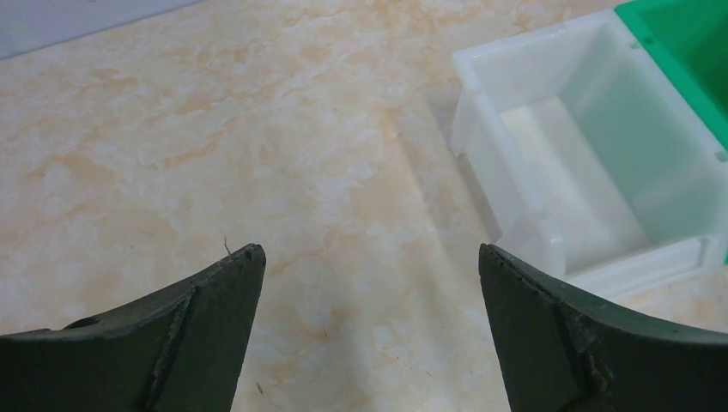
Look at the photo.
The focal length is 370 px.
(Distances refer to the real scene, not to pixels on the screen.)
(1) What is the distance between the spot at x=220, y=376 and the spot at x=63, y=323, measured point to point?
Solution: approx. 250 millimetres
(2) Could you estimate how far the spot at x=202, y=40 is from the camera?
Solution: approx. 372 millimetres
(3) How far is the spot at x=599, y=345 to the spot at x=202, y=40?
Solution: approx. 418 millimetres
